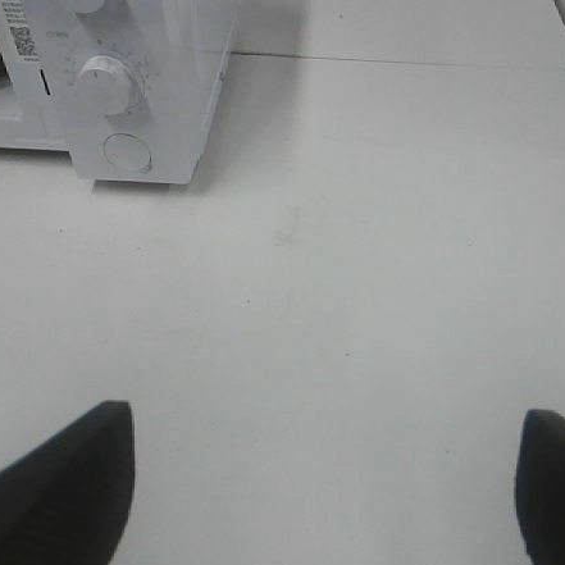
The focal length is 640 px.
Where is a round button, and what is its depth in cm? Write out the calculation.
Pixel: (126, 150)
Opposite edges: (104, 152), (149, 152)
Span in pixels = 149 − 104 = 45 px
Physical span ≈ 3.5 cm
Depth = focal length × physical span / span in pixels = 640 × 3.5 / 45 = 49.8 cm
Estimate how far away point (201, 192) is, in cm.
53.6
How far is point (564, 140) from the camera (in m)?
0.60
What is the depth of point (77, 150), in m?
0.50
